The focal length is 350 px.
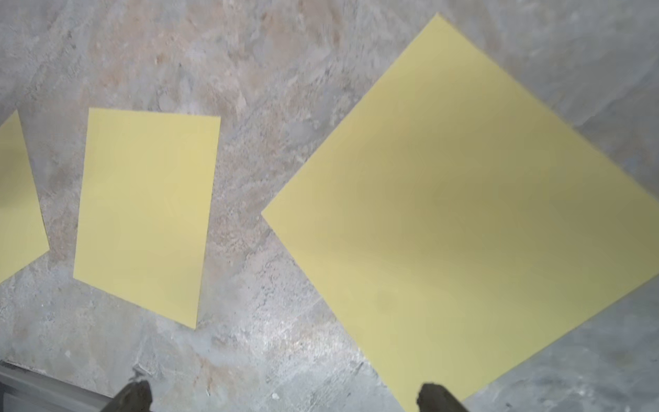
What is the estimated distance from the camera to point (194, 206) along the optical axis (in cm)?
24.6

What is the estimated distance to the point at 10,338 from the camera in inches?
12.75

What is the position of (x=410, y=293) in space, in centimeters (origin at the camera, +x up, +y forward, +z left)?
(-4.4, 20.0, -4.2)

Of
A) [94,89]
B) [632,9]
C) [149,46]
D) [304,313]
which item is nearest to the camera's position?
[632,9]

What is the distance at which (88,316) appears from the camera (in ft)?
0.93

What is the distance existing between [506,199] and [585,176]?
32 millimetres

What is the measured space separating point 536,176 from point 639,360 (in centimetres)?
8.3

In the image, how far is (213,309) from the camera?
0.24 m

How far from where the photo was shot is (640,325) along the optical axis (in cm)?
17.1

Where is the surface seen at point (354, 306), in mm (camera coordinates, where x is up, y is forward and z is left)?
(-54, 210, -13)

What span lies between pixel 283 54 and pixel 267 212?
0.312 ft

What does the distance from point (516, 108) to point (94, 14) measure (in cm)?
32.7

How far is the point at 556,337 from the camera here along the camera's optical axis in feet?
0.59

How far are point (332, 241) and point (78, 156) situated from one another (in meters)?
0.24

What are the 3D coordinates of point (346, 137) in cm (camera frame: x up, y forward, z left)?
(3.7, 21.0, -0.9)

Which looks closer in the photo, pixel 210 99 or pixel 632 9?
pixel 632 9

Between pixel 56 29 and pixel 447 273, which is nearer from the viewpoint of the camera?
pixel 447 273

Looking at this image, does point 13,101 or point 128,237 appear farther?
point 13,101

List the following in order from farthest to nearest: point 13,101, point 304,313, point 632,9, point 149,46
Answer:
point 13,101 > point 149,46 > point 304,313 > point 632,9

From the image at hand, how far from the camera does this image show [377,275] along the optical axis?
206 millimetres

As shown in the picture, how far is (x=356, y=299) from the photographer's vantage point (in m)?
0.21

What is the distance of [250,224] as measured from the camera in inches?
9.11

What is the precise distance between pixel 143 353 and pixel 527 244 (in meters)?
0.27
